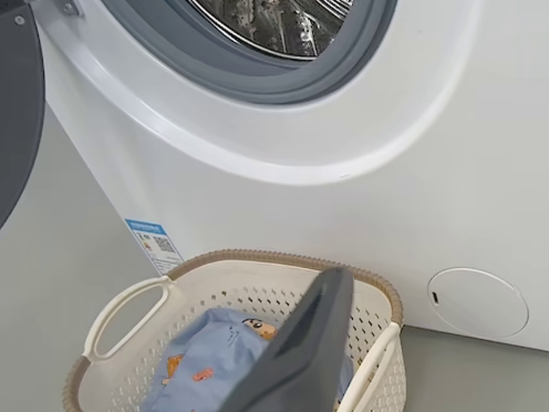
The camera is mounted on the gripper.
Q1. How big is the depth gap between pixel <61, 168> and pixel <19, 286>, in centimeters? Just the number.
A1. 30.3

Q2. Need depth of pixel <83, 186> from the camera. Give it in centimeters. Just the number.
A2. 120.8

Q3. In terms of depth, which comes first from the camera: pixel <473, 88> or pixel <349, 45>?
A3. pixel <473, 88>

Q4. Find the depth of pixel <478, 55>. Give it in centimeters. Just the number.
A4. 36.0

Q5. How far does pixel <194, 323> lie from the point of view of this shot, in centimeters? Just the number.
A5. 64.4

